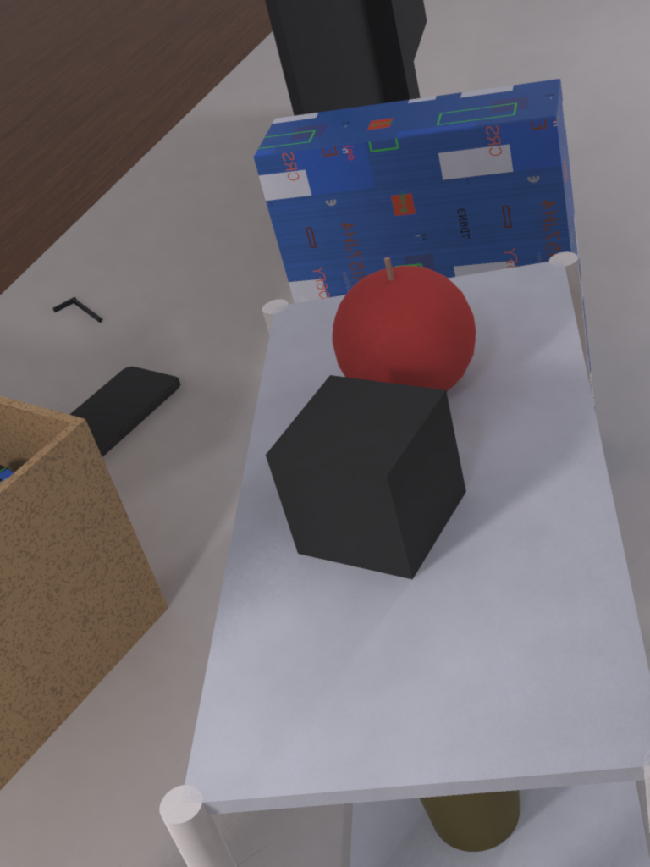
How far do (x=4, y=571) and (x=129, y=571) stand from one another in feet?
0.349

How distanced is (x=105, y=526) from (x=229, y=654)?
0.337 meters

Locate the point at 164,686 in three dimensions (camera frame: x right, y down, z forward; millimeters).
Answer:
(-105, 166, 744)

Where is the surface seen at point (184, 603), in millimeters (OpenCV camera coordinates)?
(-100, 120, 803)

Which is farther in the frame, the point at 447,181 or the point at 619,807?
the point at 447,181

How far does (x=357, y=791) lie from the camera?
358mm

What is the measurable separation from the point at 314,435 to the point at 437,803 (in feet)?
0.784

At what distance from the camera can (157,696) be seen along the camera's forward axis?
738 mm

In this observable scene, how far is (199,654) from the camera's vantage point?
2.491 feet

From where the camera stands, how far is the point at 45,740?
2.391 feet

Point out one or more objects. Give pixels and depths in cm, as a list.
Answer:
- block (369,474): 40.0 cm

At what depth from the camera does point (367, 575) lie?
43.3 cm

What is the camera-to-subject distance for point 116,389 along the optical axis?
3.398 ft

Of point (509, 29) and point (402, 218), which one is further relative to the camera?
point (509, 29)

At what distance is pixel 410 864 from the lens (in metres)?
0.595

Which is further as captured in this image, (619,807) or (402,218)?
(402,218)

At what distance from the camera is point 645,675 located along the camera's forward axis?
368mm

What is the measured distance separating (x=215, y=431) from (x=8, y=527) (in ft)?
1.025
